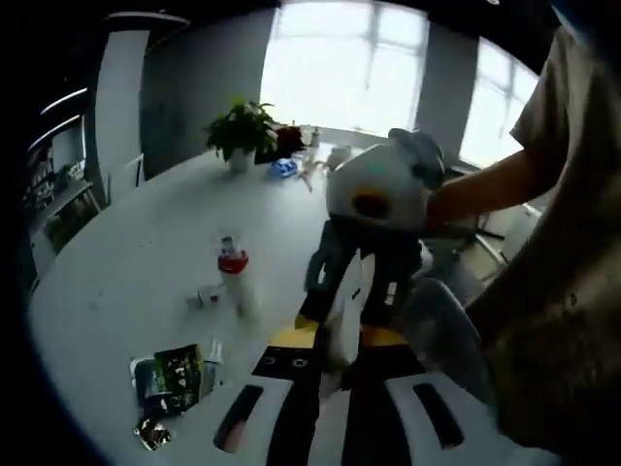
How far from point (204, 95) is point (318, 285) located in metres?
2.786

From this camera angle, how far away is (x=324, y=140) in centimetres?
205.8

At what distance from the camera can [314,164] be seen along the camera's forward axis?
0.982m

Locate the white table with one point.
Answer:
(145,251)

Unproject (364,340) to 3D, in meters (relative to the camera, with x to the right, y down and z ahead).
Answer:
(0.017, 0.050, 0.091)

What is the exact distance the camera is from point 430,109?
1.642m

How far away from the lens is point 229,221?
54.5 cm

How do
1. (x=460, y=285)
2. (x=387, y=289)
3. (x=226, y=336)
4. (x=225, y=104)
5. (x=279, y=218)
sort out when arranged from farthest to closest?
(x=225, y=104)
(x=460, y=285)
(x=279, y=218)
(x=226, y=336)
(x=387, y=289)

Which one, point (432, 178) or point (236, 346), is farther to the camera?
point (236, 346)

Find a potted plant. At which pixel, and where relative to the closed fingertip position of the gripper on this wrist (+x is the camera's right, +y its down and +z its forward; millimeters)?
[244,132], offset (-389, -530, 658)

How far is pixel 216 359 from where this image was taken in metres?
0.221

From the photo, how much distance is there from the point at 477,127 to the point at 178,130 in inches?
145.53

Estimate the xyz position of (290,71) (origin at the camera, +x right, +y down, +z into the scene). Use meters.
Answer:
(-0.430, -1.798, 1.636)

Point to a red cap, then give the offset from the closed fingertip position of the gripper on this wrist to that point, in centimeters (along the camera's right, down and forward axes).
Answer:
(232, 262), offset (-12.4, -2.0, 11.8)

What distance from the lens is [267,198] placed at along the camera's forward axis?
0.683m

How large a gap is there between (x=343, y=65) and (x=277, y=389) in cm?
239.1

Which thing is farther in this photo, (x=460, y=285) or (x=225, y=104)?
(x=225, y=104)

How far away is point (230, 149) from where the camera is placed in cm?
77.0

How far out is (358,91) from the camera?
172.3 cm

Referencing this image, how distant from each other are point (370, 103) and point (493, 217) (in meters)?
2.284
